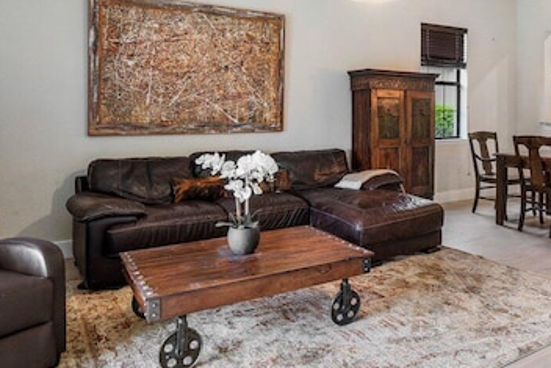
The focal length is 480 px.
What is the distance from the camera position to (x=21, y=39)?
13.3ft

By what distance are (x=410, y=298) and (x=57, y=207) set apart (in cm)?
300

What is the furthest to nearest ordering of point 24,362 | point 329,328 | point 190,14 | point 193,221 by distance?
point 190,14
point 193,221
point 329,328
point 24,362

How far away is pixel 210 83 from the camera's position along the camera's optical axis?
4744mm

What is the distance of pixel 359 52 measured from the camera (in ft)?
18.3

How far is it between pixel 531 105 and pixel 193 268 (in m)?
6.06

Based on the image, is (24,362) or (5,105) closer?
(24,362)

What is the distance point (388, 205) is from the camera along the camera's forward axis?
4.08 m

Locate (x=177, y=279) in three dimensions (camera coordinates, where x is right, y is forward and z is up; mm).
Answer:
(-464, 2502, -453)

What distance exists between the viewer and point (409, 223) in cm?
391

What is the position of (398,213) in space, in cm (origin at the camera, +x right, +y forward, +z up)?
(102, 391, -24)

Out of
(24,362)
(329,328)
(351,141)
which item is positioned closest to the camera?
(24,362)

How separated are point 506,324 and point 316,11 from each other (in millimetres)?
3835

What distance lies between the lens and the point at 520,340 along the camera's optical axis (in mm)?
2552

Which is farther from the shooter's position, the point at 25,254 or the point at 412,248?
the point at 412,248

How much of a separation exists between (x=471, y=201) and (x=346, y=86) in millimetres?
2549

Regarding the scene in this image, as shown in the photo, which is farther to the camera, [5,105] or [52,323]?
[5,105]

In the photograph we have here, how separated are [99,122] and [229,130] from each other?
3.92 ft

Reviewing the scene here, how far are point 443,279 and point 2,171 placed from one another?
11.6ft

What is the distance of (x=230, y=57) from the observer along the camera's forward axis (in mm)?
4793

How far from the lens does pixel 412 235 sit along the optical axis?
3.96m

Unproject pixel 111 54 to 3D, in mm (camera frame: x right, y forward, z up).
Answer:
(-1417, 4301, 1154)

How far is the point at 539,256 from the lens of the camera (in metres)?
3.99
